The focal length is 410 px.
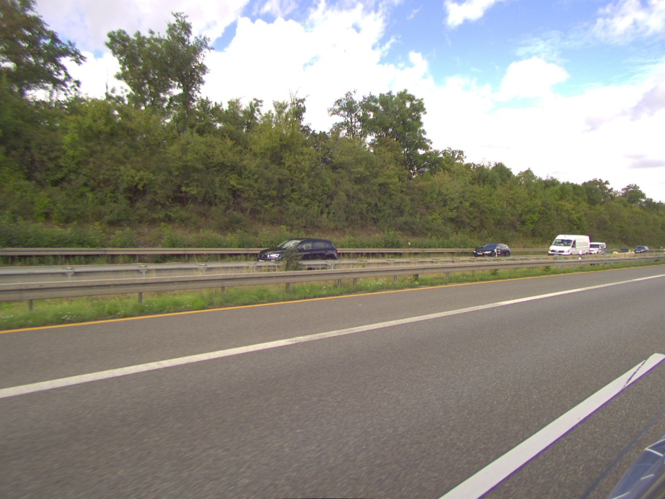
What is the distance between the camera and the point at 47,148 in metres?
21.6

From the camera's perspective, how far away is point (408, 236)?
39.9 metres

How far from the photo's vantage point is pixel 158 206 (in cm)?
2463

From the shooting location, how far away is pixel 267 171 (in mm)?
32181

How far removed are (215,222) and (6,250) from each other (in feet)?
37.1

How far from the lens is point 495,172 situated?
6318cm

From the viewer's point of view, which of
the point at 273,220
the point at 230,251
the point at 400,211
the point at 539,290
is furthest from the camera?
the point at 400,211

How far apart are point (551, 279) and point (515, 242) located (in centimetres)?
3985

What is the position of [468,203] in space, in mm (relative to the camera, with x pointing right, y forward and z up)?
(15300, 46702, 5020)

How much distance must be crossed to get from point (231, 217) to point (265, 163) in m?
6.53

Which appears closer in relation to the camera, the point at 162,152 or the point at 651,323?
the point at 651,323

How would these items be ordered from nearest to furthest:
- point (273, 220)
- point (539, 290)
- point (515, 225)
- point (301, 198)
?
1. point (539, 290)
2. point (273, 220)
3. point (301, 198)
4. point (515, 225)

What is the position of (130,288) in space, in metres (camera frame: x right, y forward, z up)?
(-4.28, 8.68, -0.79)

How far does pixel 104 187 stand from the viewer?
23338 millimetres

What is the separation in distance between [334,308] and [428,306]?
233cm

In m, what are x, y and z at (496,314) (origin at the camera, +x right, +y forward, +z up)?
(3.49, 8.88, -1.33)

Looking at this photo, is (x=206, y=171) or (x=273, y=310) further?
(x=206, y=171)

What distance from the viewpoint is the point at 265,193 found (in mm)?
30359

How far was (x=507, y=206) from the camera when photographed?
2215 inches

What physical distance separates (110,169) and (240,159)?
955cm

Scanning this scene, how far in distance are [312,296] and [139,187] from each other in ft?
54.8

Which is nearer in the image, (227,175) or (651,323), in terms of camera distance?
(651,323)

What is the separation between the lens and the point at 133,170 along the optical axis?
23.3 m
